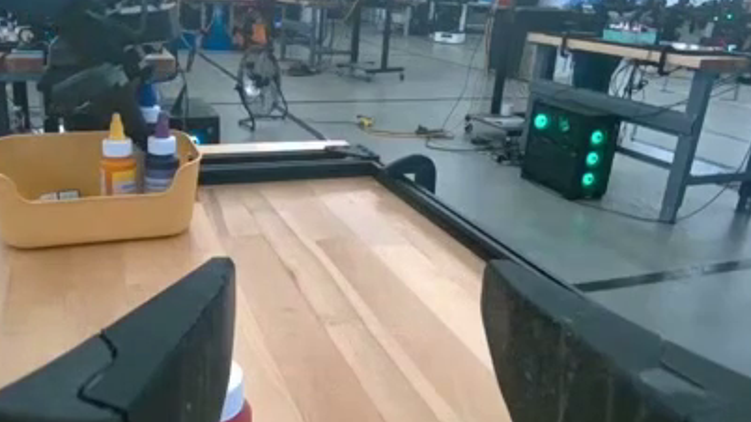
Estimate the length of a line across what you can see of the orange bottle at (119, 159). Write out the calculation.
Real size ≈ 7.6 cm
Edges: (119, 114), (119, 193)
Size in the image = 193 − 114 = 79 px
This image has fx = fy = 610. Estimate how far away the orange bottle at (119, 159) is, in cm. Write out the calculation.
Depth = focal length × real size ÷ size in the image = 610 × 7.6 ÷ 79 = 58.7 cm
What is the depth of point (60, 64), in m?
0.57
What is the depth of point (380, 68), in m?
5.05
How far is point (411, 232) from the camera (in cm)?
65.4
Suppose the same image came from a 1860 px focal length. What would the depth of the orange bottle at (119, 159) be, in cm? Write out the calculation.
Depth = focal length × real size ÷ size in the image = 1860 × 7.6 ÷ 79 = 178.9 cm
